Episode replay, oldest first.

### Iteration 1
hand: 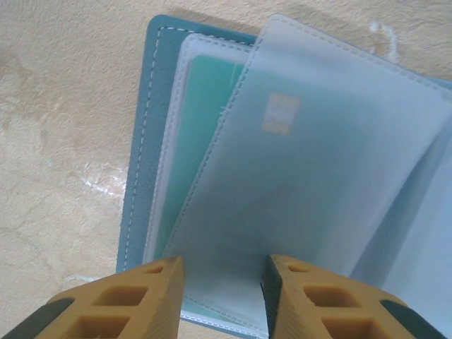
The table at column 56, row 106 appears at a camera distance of 9.8 cm.
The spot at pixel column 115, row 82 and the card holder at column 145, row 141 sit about 2.3 cm from each other.
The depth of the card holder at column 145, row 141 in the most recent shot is 9.0 cm.

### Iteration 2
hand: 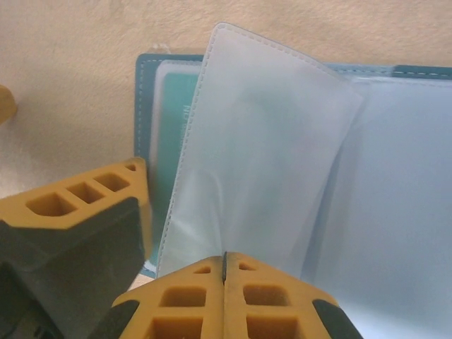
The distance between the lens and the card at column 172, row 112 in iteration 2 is 12.0 cm.

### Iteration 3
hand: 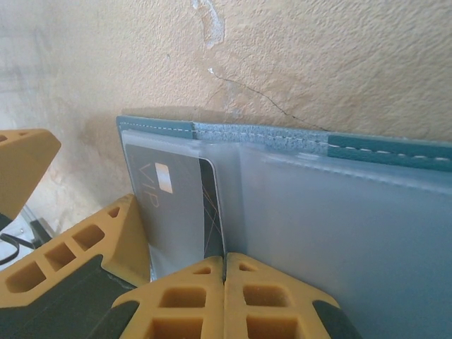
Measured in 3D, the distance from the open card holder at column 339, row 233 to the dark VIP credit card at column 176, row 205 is 6.0 cm.
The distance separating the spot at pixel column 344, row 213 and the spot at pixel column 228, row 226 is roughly 4.0 cm.

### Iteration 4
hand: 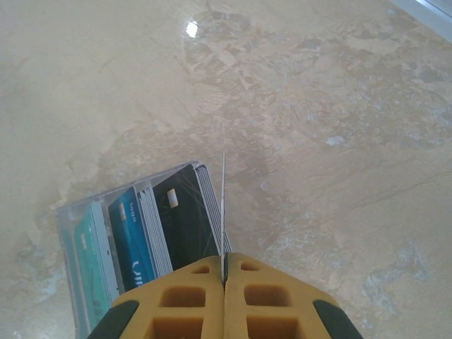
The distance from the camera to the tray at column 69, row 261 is 20.4 cm.
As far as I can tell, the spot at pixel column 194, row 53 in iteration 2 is 11.9 cm from the camera.
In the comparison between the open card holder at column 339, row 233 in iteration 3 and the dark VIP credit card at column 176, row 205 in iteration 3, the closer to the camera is the open card holder.
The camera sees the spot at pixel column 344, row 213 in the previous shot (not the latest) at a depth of 6.4 cm.
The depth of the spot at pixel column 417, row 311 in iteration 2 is 9.9 cm.
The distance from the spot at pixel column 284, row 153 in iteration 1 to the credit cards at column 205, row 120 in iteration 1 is 2.5 cm.
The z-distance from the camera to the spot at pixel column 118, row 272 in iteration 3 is 10.6 cm.
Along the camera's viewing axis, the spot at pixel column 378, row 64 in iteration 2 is 9.6 cm out.
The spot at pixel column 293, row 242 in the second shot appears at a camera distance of 10.9 cm.
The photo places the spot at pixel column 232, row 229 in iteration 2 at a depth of 10.8 cm.
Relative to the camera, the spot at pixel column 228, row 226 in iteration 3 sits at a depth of 9.3 cm.
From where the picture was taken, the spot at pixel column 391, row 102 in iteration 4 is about 25.0 cm away.
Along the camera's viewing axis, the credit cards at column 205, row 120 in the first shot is 8.1 cm out.
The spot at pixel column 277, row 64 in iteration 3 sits 6.7 cm from the camera.
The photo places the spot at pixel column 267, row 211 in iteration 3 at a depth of 8.0 cm.
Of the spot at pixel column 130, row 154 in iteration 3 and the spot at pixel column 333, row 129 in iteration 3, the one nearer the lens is the spot at pixel column 333, row 129 in iteration 3.
